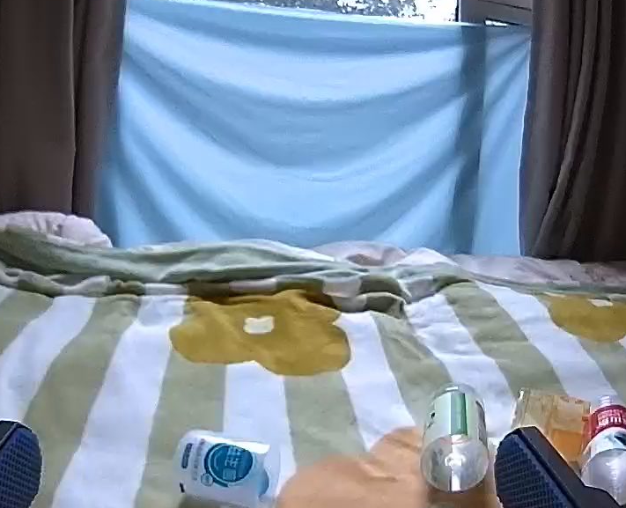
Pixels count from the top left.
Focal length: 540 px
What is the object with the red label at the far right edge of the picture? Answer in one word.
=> Bottle
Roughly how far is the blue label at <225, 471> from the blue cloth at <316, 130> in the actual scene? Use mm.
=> 1008 millimeters
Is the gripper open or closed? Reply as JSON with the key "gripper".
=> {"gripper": "open"}
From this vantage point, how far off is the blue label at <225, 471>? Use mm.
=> 414 millimeters
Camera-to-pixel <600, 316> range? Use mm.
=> 792 millimeters
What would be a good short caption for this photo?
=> Containers on a striped, flowered bedspread
